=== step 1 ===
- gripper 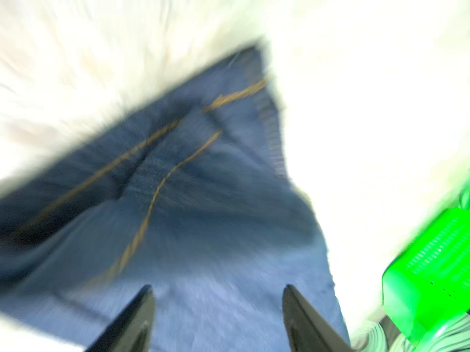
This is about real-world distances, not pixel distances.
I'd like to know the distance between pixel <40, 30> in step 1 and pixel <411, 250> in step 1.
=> That's roughly 0.551 m.
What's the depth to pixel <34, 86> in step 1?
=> Roughly 0.062 m.
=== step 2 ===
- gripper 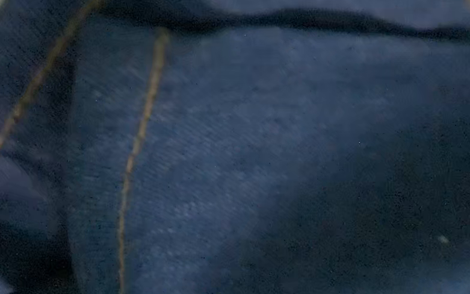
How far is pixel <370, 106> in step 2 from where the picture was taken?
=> 0.097 m.
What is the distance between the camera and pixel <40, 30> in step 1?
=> Roughly 0.058 m.
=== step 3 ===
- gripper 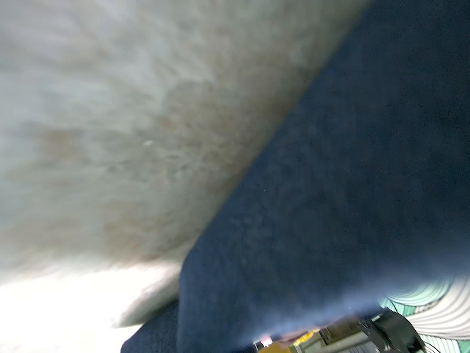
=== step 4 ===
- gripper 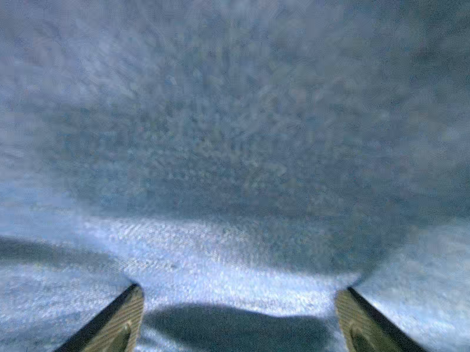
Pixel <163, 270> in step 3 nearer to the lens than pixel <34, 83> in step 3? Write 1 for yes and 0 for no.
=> 0
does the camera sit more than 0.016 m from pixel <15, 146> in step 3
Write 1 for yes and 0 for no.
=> 1
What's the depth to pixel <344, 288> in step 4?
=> Around 0.088 m.
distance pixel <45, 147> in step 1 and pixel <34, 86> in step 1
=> 0.020 m
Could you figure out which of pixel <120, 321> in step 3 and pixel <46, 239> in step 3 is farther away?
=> Pixel <120, 321> in step 3.
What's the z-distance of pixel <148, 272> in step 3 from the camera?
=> 0.076 m from the camera.
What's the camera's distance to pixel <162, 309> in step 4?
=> Around 0.106 m.
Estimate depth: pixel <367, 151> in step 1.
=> About 0.187 m.
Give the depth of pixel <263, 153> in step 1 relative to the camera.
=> Estimated at 0.125 m.
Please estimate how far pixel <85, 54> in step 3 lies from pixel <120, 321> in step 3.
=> Looks like 0.119 m.
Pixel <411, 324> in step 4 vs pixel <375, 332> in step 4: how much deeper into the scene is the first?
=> Something like 0.035 m.
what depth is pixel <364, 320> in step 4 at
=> I'd say 0.071 m.
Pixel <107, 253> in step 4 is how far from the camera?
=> I'd estimate 0.089 m.
